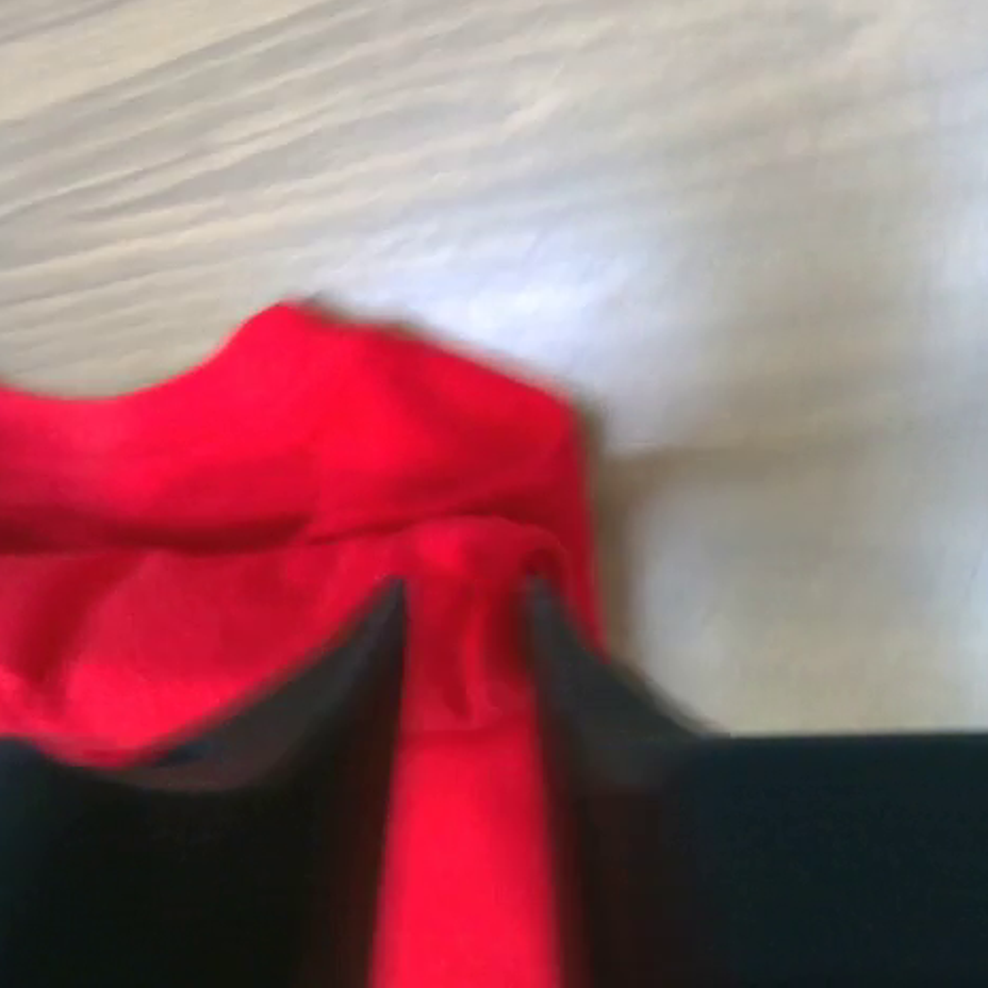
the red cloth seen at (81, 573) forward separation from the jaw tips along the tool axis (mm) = 41
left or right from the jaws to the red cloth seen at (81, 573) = left
